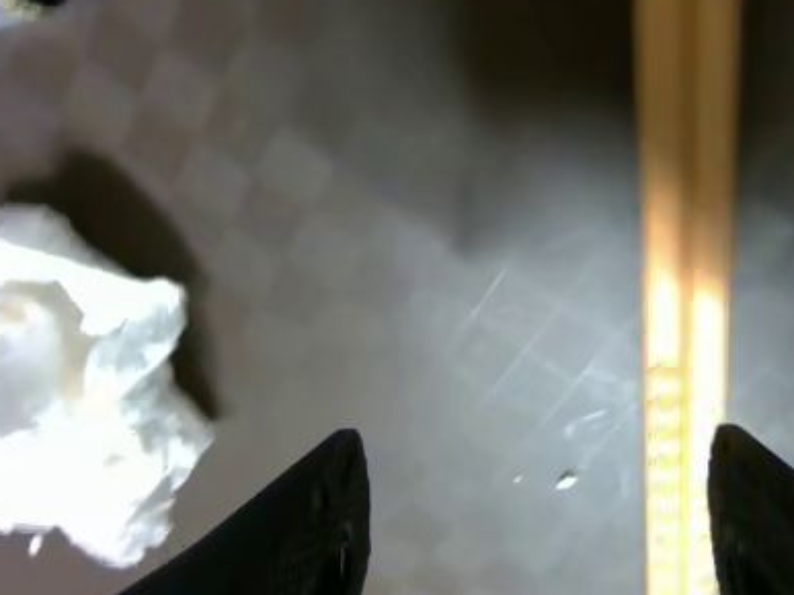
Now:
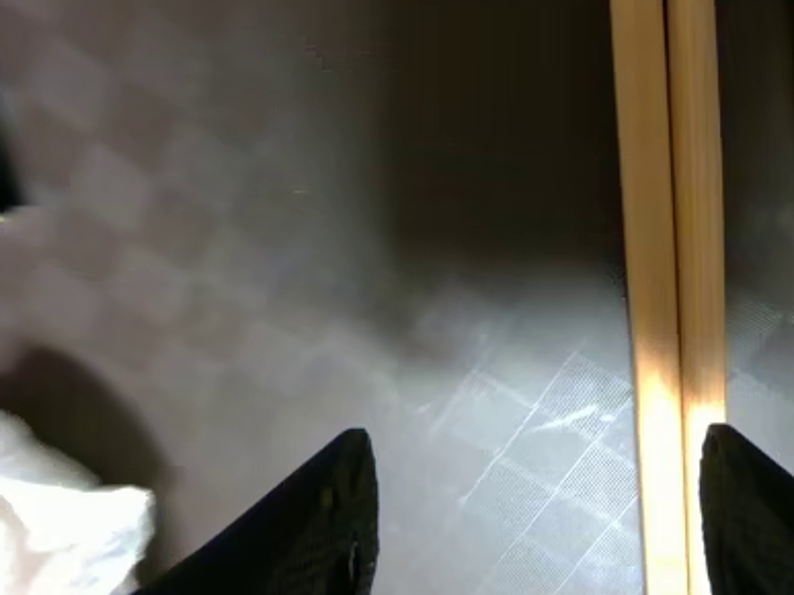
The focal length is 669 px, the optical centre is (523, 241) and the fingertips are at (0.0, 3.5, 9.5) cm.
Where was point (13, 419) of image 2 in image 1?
[59, 217]
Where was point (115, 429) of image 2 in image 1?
[152, 233]
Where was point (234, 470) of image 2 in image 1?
[260, 281]
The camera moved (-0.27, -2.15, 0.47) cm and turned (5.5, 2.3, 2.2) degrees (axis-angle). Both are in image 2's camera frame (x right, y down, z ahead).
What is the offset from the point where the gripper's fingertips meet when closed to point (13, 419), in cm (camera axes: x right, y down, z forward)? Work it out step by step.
Same point in image 1: (59, 217)
Lens distortion: small
Corrected for the turn = (59, 217) rotated by (-5.5, -2.3, -2.2) degrees = (17, 300)
Parallax in y = 300 − 419 = -119 px
Pixels from centre = 300 − 241 = 59 px
Depth = (focal length × move down − pixels from centre × move ahead) / parallax = (669 × (-2.15) − 59 × 0.47) / (-119) = (-1438.35 − 27.73) / (-119) = -1466.08 / (-119) = 12.3 cm
Right of the camera ≈ -9.5 cm
Down from the camera ≈ 3.4 cm
From the fingertips = (right, down, depth) − fingertips = (-9.5, 3.4, 12.3) − (0.0, 3.5, 9.5) = (-9.5, -0.1, 2.8) cm
Is that point where the fingertips would close? no
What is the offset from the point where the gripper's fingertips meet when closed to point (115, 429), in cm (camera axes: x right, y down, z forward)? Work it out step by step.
Same point in image 1: (152, 233)
Lens distortion: small
Corrected for the turn = (152, 233) rotated by (-5.5, -2.3, -2.2) degrees = (115, 313)
Parallax in y = 313 − 429 = -116 px
Pixels from centre = 313 − 241 = 72 px
Depth = (focal length × move down − pixels from centre × move ahead) / parallax = (669 × (-2.15) − 72 × 0.47) / (-116) = (-1438.35 − 33.84) / (-116) = -1472.19 / (-116) = 12.7 cm
Right of the camera = (x − centre x) × depth / focal length = (115 − 523) × 12.7 / 669 = -7.7 cm
Down from the camera = (y − centre y) × depth / focal length = (429 − 241) × 12.7 / 669 = 3.6 cm
From the fingertips = (right, down, depth) − fingertips = (-7.7, 3.6, 12.7) − (0.0, 3.5, 9.5) = (-7.7, 0.1, 3.2) cm
Is that point where the fingertips would close? no
